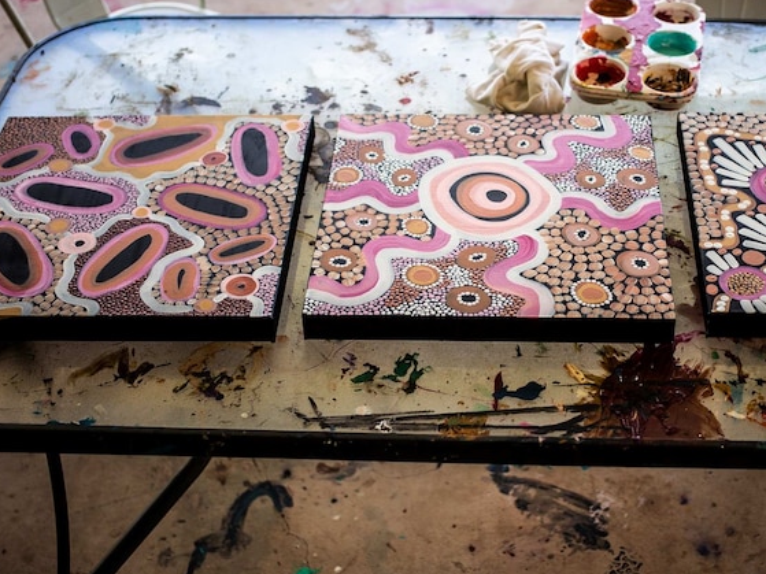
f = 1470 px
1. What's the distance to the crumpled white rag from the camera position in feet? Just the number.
5.0
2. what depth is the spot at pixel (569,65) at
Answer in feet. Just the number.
5.1
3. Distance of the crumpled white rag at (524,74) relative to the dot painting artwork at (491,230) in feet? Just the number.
0.8
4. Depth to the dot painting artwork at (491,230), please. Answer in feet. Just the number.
4.4
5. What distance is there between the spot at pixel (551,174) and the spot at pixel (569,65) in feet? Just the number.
0.7
